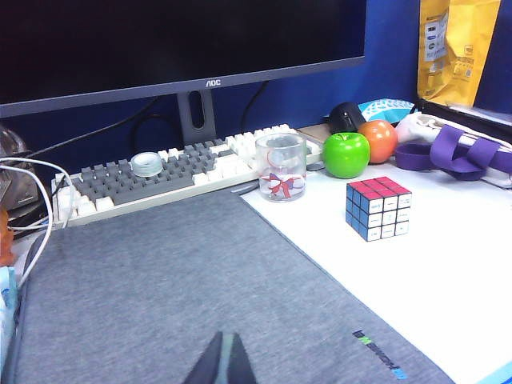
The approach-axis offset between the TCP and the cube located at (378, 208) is 30.5 cm.
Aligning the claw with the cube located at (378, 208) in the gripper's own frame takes 14.3 cm right and 14.6 cm down.
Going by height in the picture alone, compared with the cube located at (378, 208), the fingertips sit lower.
